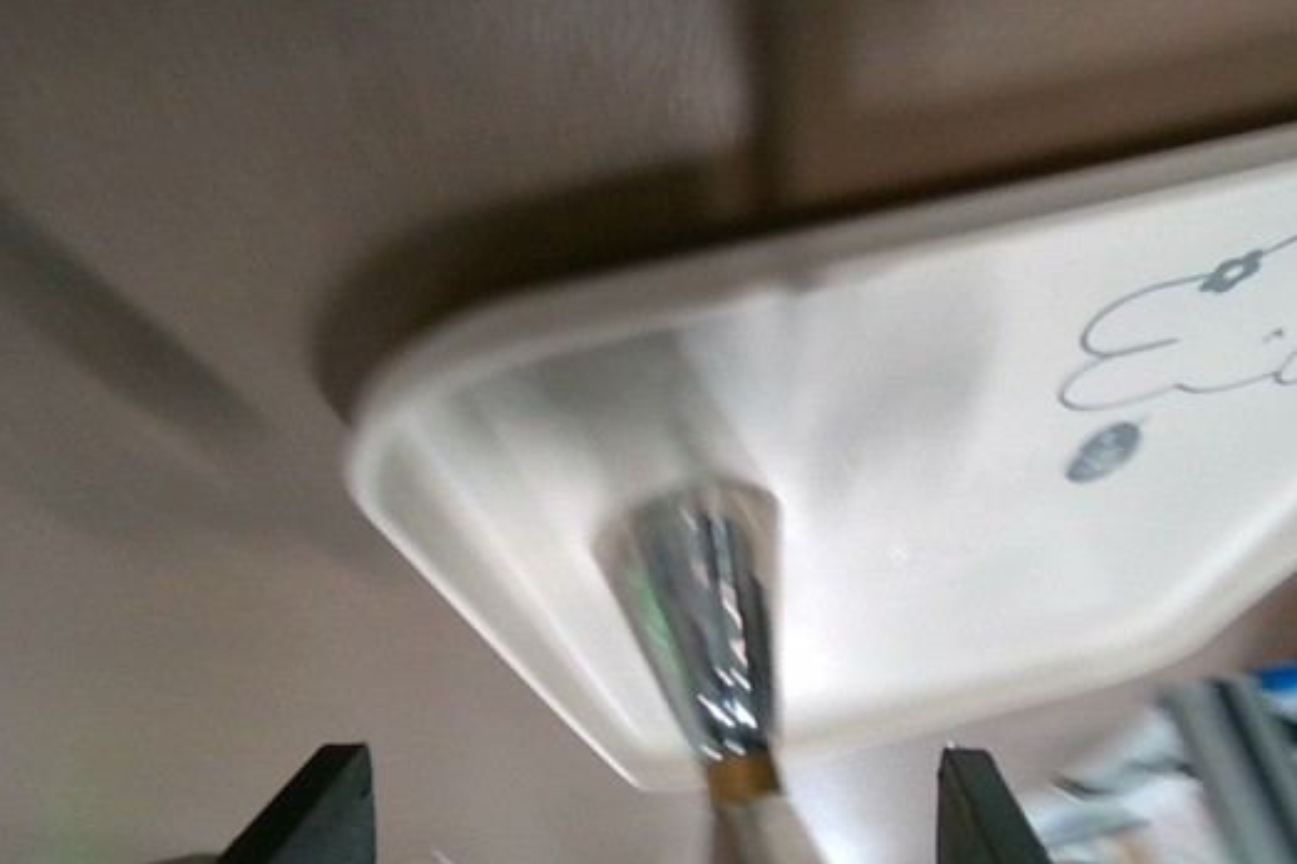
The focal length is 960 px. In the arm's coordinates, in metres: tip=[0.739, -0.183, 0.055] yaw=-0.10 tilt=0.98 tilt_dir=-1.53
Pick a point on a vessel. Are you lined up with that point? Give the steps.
Vessel: pixel (706, 630)
Going straight down, the gripper lands at: (602, 523)
Error right in the image ≈ 0.016 m
Error up in the image ≈ -0.001 m
Image right, in the arm's axes = (cos(yaw), sin(yaw)) = (cos(-0.10), sin(-0.10)) = (0.995, -0.100)
Image up, in the arm's axes = (-sin(yaw), cos(yaw)) = (0.100, 0.995)
Move = error right × image right + error up × image up = 0.016 × (0.995, -0.100) + (-0.001) × (0.100, 0.995) = (0.016, -0.003) m
Target = tip + move = (0.739, -0.183) + (0.016, -0.003) = (0.755, -0.186) m
Length of the move = √(0.016² + (-0.003)²) = 0.016 m
Lined up (within 0.02 m)? 0.016 < 0.02, so yes
